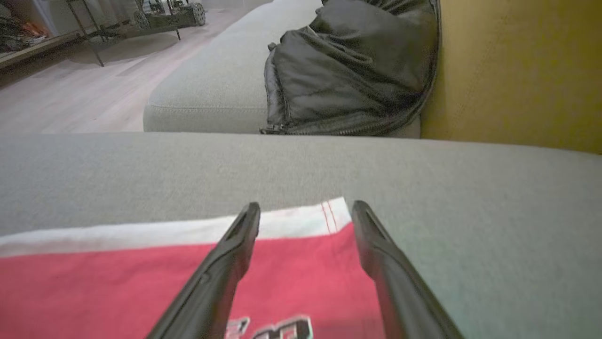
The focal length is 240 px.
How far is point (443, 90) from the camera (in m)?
0.395
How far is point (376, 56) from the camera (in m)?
0.356
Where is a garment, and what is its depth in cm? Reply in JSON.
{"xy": [352, 65], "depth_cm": 36.2}
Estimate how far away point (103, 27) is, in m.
2.107
